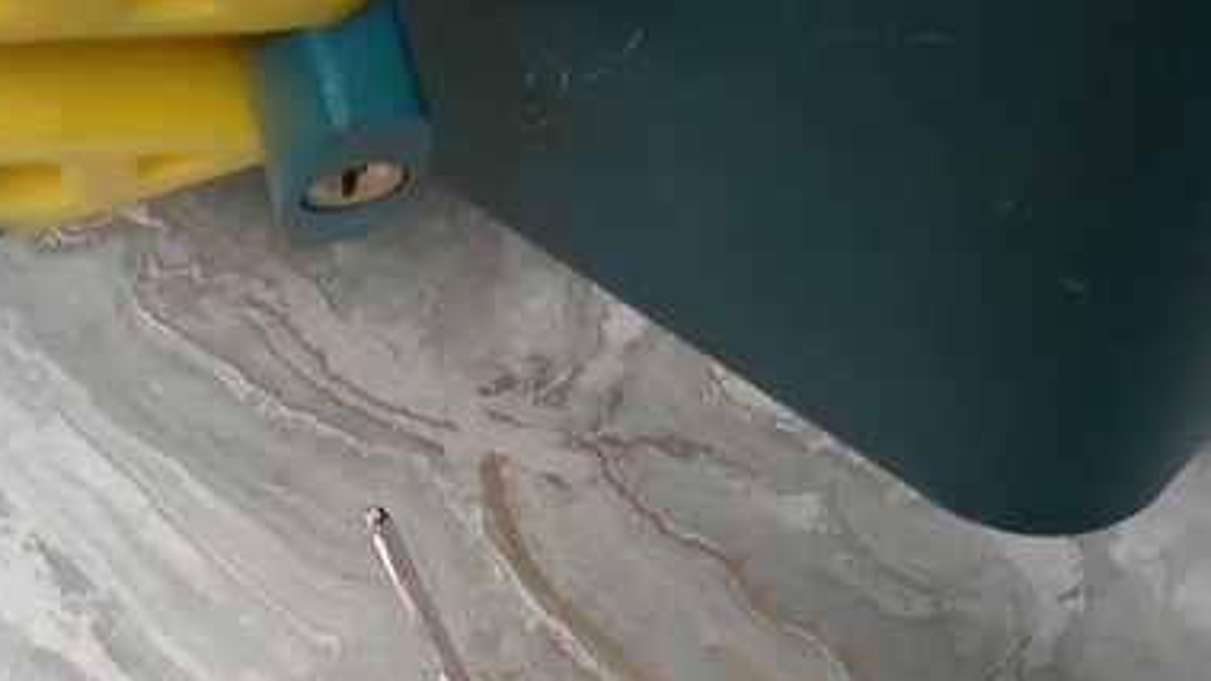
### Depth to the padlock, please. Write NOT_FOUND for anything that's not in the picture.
Approx. 8.6 centimeters.

